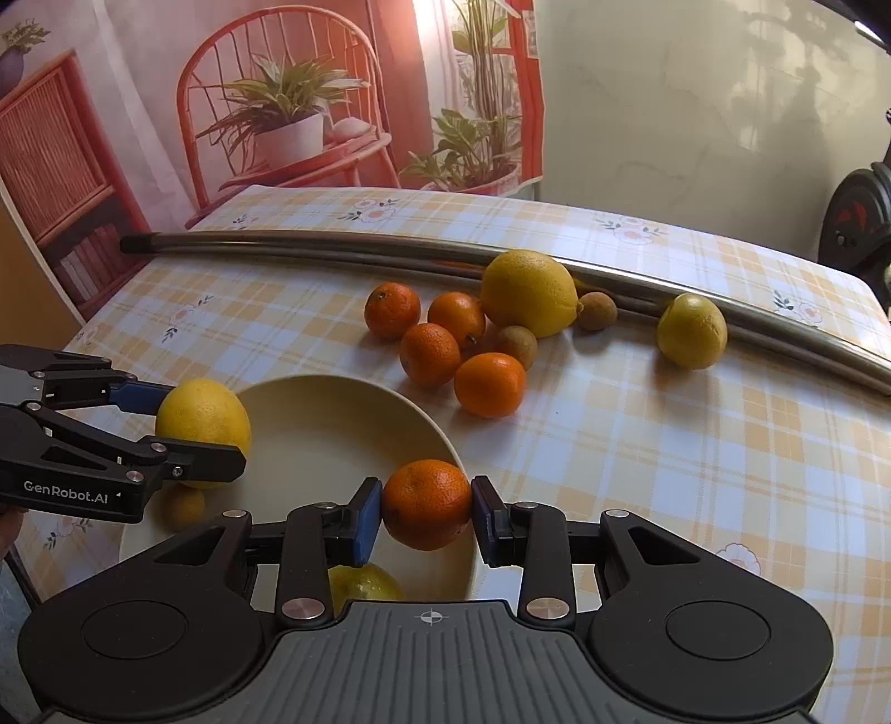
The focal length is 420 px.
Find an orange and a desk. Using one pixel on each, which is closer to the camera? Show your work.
Orange: at (427, 504), depth ≈ 12.0 cm
Desk: at (669, 446), depth ≈ 20.1 cm
Depths: 12.0 < 20.1
Closer to the camera: orange
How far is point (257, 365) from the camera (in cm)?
29.1
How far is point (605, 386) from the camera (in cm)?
23.4
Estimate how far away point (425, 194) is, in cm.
44.6
